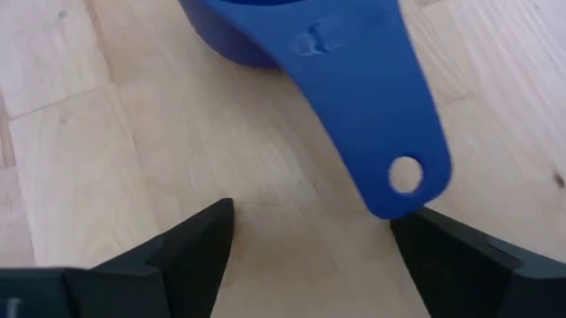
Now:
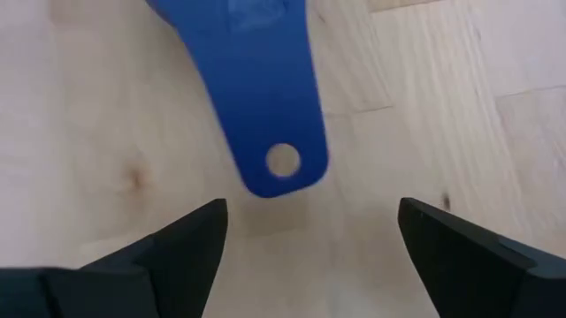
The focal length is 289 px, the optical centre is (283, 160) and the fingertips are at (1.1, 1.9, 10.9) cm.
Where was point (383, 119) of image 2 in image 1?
[463, 110]
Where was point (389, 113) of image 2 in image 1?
[469, 103]
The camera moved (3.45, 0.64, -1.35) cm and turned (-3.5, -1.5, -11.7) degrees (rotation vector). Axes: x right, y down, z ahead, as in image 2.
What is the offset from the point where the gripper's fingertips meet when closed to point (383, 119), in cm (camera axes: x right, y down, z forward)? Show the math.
Match in image 1: (463, 110)
Lens distortion: small
With the camera's turn undone = (463, 110) rotated by (3.5, 1.5, 11.7) degrees = (484, 130)
Shift in x = 484 - 383 = 101 px
Pixels from centre = 484 - 283 = 201 px
Depth = (focal length * move right - pixels from centre * move ahead) / shift = (289 * 3.45 - 201 * (-1.35)) / 101 = (997.05 - (-271.35)) / 101 = 1268.4 / 101 = 12.6 cm
Right of the camera = (x - centre x) * depth / focal length = (383 - 283) * 12.6 / 289 = 4.4 cm
Down from the camera = (y - centre y) * depth / focal length = (119 - 160) * 12.6 / 289 = -1.8 cm
Offset = (right, down, depth) - fingertips = (4.4, -1.8, 12.6) - (1.1, 1.9, 10.9) = (3.3, -3.7, 1.7) cm
Between the fingers? no
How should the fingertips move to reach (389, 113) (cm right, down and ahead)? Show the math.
Match in image 1: (469, 103)
Lens distortion: small
With the camera's turn undone = (469, 103) rotated by (3.5, 1.5, 11.7) degrees = (492, 124)
Shift in x = 492 - 389 = 103 px
Pixels from centre = 492 - 283 = 209 px
Depth = (focal length * move right - pixels from centre * move ahead) / shift = (289 * 3.45 - 209 * (-1.35)) / 103 = (997.05 - (-282.15)) / 103 = 1279.2 / 103 = 12.4 cm
Right of the camera = (x - centre x) * depth / focal length = (389 - 283) * 12.4 / 289 = 4.5 cm
Down from the camera = (y - centre y) * depth / focal length = (113 - 160) * 12.4 / 289 = -2.0 cm
Offset = (right, down, depth) - fingertips = (4.5, -2.0, 12.4) - (1.1, 1.9, 10.9) = (3.4, -3.9, 1.5) cm
Between the fingers? no
